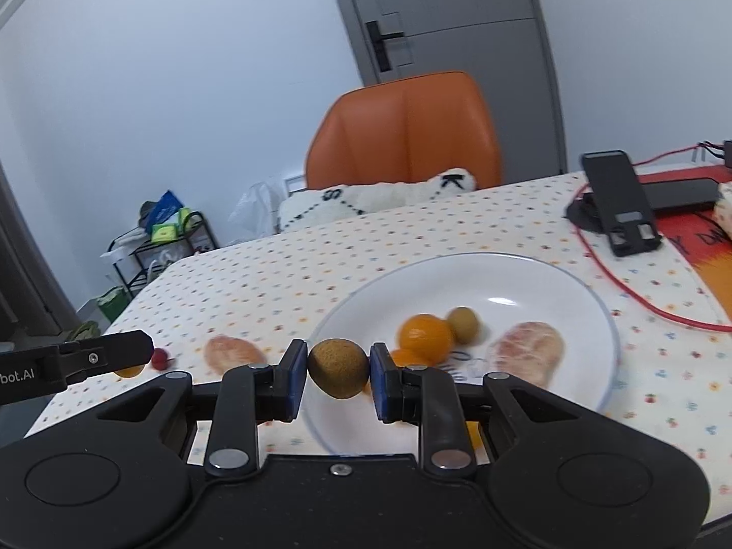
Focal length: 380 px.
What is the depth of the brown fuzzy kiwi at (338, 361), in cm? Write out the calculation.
Actual size ≈ 2.1 cm
Endpoints: (338, 338), (338, 398)
Size in pixels = 398 - 338 = 60 px
Depth = focal length · actual size / size in pixels = 380 · 2.1 / 60 = 13.3 cm
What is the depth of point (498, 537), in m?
0.038
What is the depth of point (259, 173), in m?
1.835
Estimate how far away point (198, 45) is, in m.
1.527
